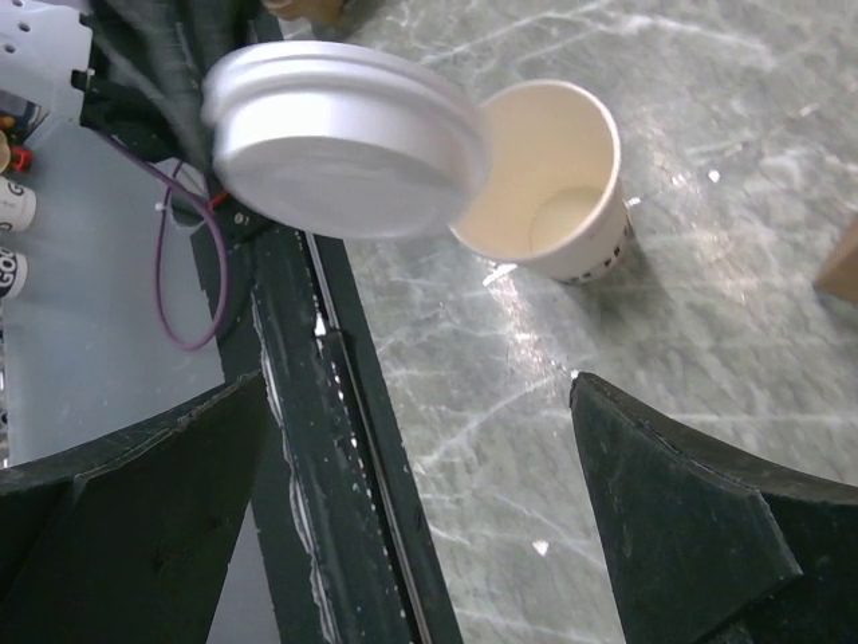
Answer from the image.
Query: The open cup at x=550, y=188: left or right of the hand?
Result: right
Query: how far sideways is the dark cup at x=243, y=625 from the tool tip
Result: no dark cup visible
